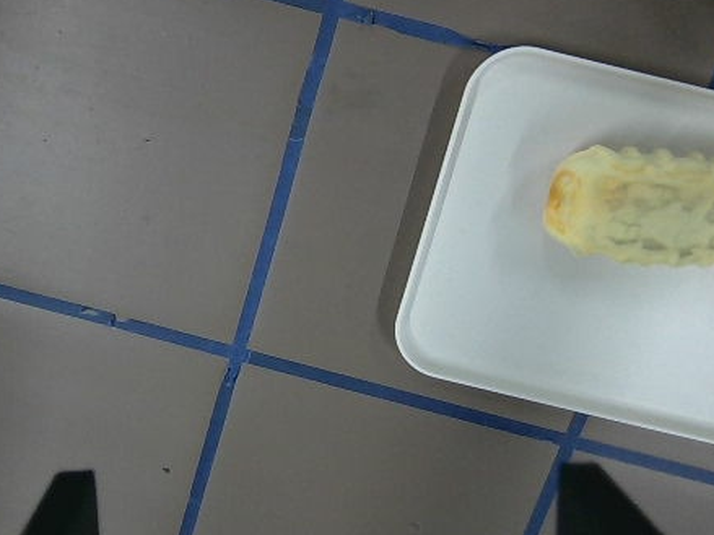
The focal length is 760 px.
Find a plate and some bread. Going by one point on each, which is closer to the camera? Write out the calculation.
Plate: pixel (666, 348), depth ≈ 49.5 cm
Bread: pixel (630, 205), depth ≈ 43.3 cm
Compare the depths: 43.3 < 49.5
Answer: bread
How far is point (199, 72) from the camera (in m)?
0.474
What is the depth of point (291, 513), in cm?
54.8
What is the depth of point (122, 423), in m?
0.540
